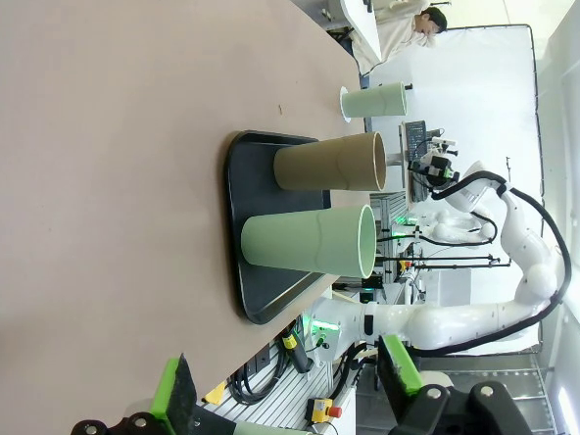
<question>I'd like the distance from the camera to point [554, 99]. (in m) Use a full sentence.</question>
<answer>Measured from the camera, point [554, 99] is 2.695m away.</answer>
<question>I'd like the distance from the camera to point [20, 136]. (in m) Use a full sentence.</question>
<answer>Measured from the camera, point [20, 136] is 0.194m away.</answer>
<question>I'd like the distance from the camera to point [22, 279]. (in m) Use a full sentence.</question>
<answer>Measured from the camera, point [22, 279] is 0.197m away.</answer>
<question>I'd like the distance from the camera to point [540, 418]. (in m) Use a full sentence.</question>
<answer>Measured from the camera, point [540, 418] is 2.720m away.</answer>
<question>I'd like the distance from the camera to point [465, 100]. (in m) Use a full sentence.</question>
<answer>Measured from the camera, point [465, 100] is 2.598m away.</answer>
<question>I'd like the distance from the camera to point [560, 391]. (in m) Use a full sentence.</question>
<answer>Measured from the camera, point [560, 391] is 2.722m away.</answer>
